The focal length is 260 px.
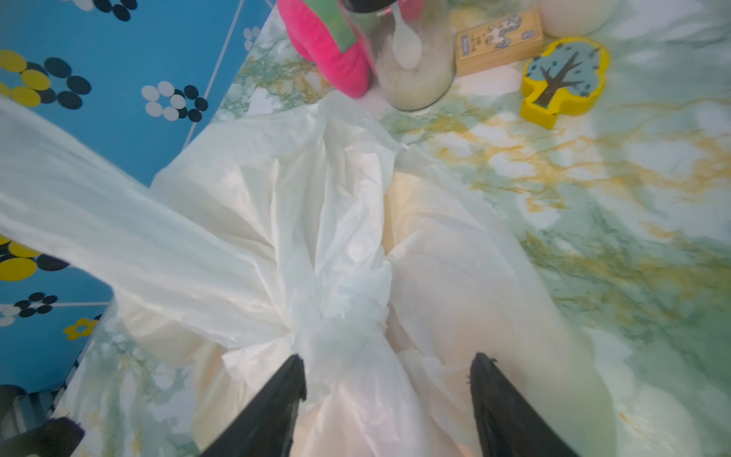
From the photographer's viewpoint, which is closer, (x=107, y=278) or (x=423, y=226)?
(x=107, y=278)

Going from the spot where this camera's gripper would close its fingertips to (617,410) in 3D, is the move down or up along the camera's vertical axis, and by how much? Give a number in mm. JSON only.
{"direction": "down", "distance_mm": 41}

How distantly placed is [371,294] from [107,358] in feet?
1.14

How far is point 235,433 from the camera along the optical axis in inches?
2.32

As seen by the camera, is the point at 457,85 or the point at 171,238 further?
the point at 457,85

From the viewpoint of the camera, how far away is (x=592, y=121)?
0.564ft

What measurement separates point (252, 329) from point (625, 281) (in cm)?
20.1

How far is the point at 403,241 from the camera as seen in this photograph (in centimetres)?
14.1

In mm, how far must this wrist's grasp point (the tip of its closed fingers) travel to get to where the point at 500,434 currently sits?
41

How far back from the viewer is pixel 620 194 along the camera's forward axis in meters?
0.16

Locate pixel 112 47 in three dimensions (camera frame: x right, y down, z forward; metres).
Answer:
(-0.308, -0.189, 0.292)

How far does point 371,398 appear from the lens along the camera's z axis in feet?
0.38

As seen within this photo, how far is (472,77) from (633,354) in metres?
0.20

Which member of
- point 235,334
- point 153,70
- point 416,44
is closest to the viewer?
point 235,334

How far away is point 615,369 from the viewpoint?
0.14m

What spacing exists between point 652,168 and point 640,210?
26 mm

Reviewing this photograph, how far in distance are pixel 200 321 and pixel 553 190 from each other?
210 mm

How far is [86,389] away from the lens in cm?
27.8

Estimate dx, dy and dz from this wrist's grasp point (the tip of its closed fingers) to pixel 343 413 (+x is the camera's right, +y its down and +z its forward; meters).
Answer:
(-0.017, 0.030, 0.021)

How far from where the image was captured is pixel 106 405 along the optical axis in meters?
0.26

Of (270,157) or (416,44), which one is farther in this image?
(416,44)

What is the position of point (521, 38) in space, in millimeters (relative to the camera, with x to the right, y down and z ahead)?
(105, -128, 189)

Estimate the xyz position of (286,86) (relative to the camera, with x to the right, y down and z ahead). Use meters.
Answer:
(-0.106, -0.145, 0.289)

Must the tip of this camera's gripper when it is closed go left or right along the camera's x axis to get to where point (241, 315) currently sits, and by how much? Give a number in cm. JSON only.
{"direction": "left", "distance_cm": 6.3}

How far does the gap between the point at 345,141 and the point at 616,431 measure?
0.677ft

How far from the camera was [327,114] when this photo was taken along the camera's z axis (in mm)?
153

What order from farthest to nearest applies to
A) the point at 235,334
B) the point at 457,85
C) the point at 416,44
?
the point at 457,85
the point at 416,44
the point at 235,334
